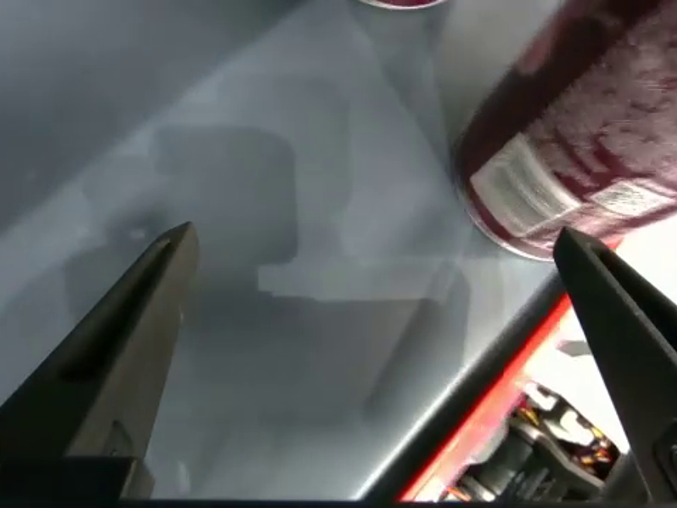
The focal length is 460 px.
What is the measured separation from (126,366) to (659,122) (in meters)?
0.107

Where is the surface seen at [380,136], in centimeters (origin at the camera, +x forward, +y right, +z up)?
(16.2, 1.5, 4.1)

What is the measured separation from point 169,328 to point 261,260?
48 millimetres

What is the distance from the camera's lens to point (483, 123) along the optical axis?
0.140m

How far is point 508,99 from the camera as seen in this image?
123mm

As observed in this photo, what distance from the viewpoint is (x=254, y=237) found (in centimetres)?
15.0

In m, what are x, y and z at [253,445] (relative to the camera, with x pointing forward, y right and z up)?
(0.135, -0.025, -0.056)

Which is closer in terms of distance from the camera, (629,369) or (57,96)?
(629,369)

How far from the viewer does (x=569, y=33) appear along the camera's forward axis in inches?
3.75

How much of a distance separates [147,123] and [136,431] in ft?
0.352

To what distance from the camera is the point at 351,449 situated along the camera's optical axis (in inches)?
5.36

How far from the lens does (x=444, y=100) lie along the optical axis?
0.550 feet

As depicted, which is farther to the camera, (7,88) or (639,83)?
(7,88)

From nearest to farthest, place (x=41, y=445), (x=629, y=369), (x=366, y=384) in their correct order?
(x=41, y=445) → (x=629, y=369) → (x=366, y=384)

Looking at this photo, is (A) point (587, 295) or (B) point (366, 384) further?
(B) point (366, 384)

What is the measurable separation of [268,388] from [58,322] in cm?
6.6

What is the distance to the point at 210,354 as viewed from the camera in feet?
0.461

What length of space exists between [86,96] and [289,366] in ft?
0.370

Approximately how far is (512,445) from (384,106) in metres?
0.932

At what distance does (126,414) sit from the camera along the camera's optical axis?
82 mm

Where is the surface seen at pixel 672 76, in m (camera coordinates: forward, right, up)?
(0.078, 0.057, 0.030)

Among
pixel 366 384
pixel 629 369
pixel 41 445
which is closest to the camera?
pixel 41 445

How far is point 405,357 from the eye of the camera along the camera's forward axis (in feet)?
0.473
